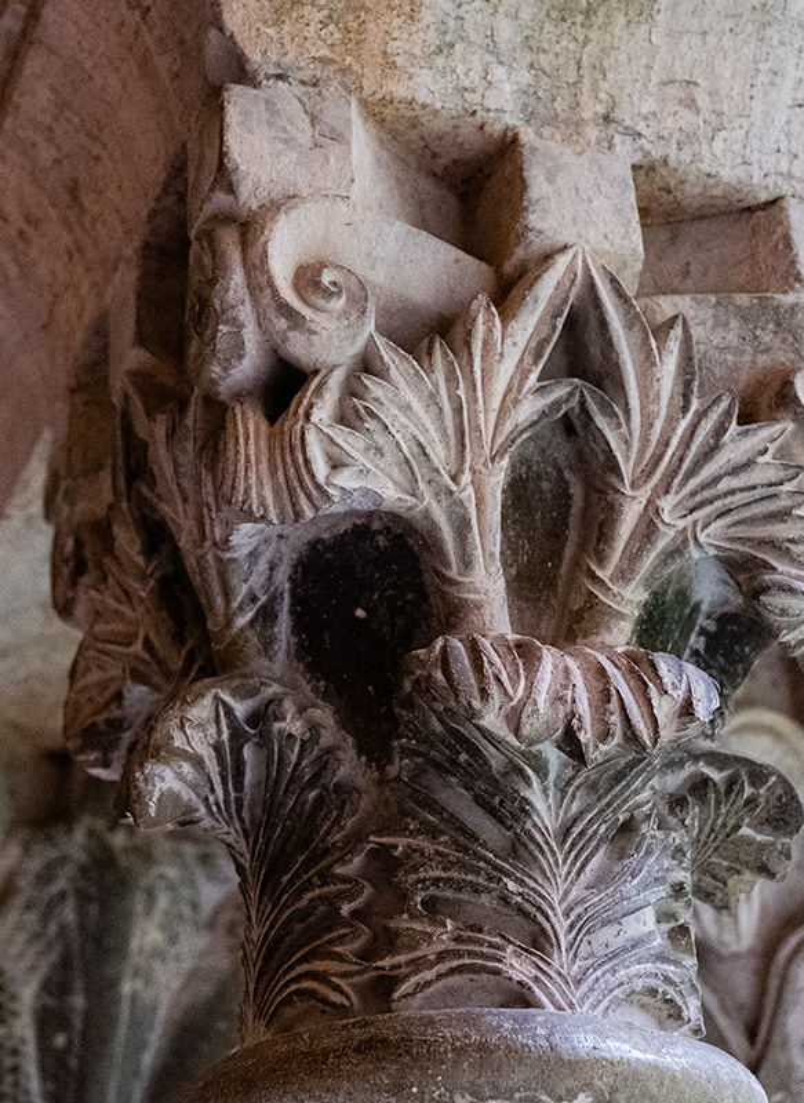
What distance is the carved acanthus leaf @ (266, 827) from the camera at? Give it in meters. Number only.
1.129

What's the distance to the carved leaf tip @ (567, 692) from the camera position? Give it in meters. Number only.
1.001

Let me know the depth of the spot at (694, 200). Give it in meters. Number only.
1.212

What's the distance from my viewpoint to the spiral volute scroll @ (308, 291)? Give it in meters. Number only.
1.043

